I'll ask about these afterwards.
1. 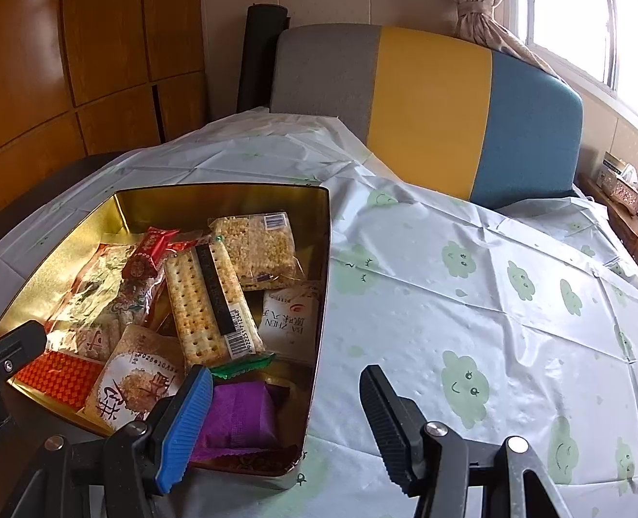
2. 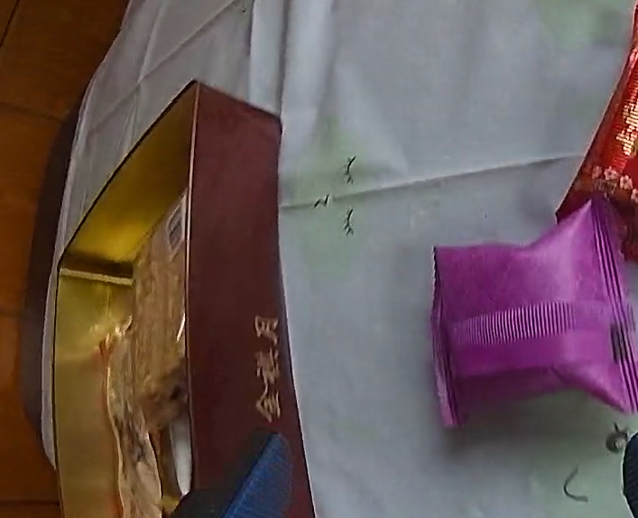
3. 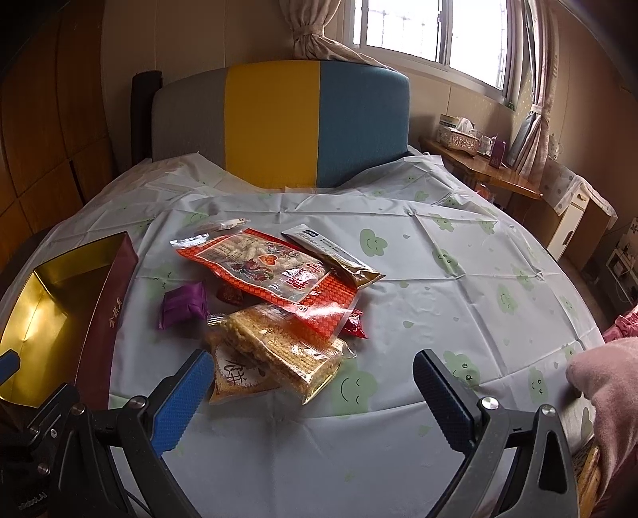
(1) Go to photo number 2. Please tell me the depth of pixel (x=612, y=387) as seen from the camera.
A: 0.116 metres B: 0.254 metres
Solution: A
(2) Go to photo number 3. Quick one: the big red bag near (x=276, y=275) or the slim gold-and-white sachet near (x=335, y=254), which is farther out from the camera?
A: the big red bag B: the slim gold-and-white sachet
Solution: B
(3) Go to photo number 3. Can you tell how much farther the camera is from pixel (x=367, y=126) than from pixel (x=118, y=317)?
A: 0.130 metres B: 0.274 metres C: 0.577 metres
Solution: C
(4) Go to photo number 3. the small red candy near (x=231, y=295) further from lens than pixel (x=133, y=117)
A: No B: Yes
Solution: A
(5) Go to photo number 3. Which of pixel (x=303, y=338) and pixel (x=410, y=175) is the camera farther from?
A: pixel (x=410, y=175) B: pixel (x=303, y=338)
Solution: A
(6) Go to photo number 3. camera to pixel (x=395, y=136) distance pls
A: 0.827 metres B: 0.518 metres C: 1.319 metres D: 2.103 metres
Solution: A
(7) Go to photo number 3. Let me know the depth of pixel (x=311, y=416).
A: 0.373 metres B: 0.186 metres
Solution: B
